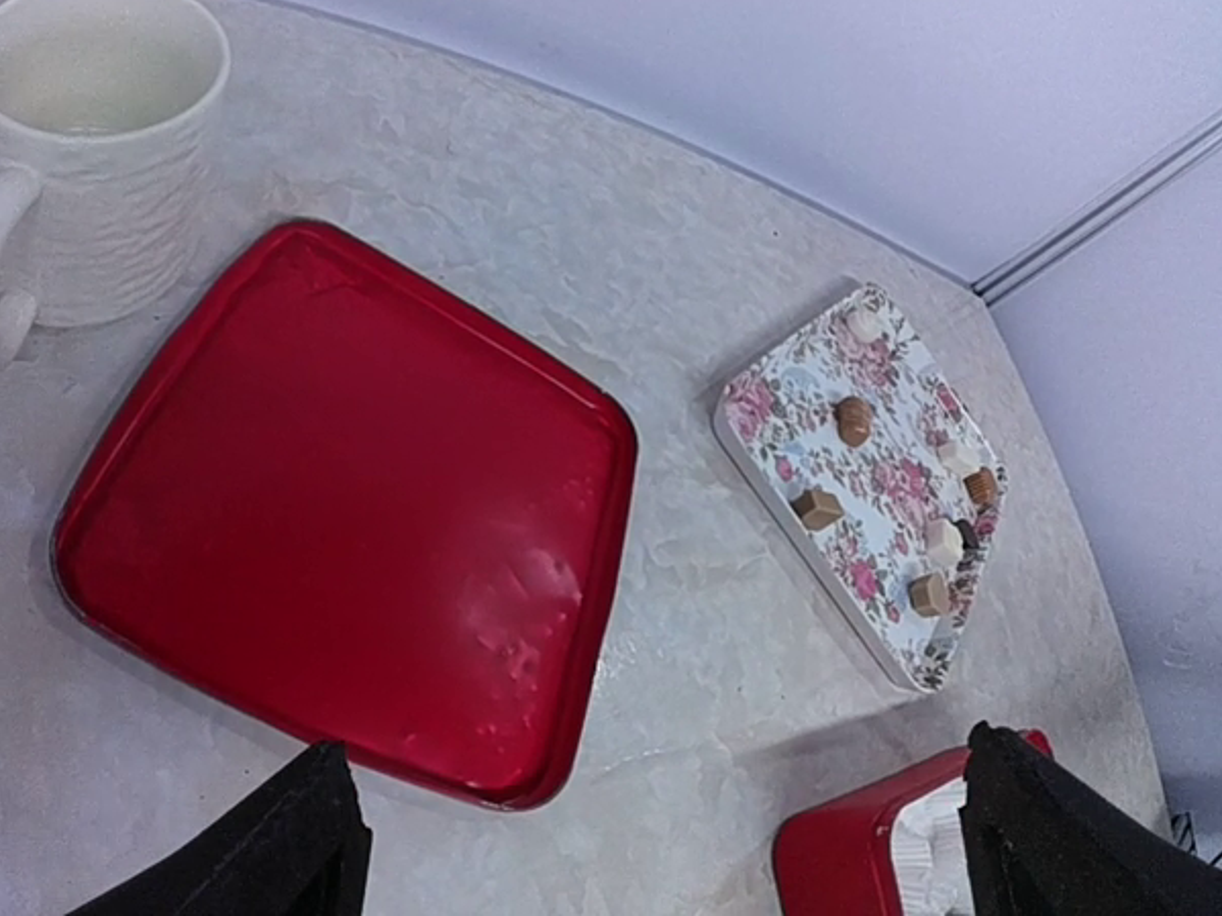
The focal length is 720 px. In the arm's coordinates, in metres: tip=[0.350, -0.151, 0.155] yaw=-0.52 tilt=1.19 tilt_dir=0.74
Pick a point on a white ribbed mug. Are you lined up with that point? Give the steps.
White ribbed mug: at (113, 64)
Where the gripper would land if lowered vertically: (373, 821)
Error right in the image ≈ -0.176 m
Error up in the image ≈ 0.202 m
Image right, in the arm's axes = (cos(yaw), sin(yaw)) = (cos(-0.52), sin(-0.52)) = (0.868, -0.497)
Image up, in the arm's axes = (-sin(yaw), cos(yaw)) = (0.497, 0.868)
Move = error right · image right + error up · image up = -0.176 · (0.868, -0.497) + 0.202 · (0.497, 0.868) = (-0.052, 0.263) m
New position = tip + move = (0.350, -0.151) + (-0.052, 0.263) = (0.298, 0.112) m
Distance to move = √((-0.052)² + 0.263²) = 0.268 m
Lined up (within 0.02 m)? 0.268 ≥ 0.02, so no
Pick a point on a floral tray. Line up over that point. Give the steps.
Floral tray: at (776, 425)
Where the gripper would land if lowered vertically: (373, 821)
Error right in the image ≈ 0.193 m
Error up in the image ≈ 0.229 m
Image right, in the arm's axes = (cos(yaw), sin(yaw)) = (cos(-0.52), sin(-0.52)) = (0.868, -0.497)
Image up, in the arm's axes = (-sin(yaw), cos(yaw)) = (0.497, 0.868)
Move = error right · image right + error up · image up = 0.193 · (0.868, -0.497) + 0.229 · (0.497, 0.868) = (0.281, 0.103) m
New position = tip + move = (0.350, -0.151) + (0.281, 0.103) = (0.631, -0.048) m
Distance to move = √(0.281² + 0.103²) = 0.299 m
Lined up before moving (within 0.02 m)? 0.299 ≥ 0.02, so no
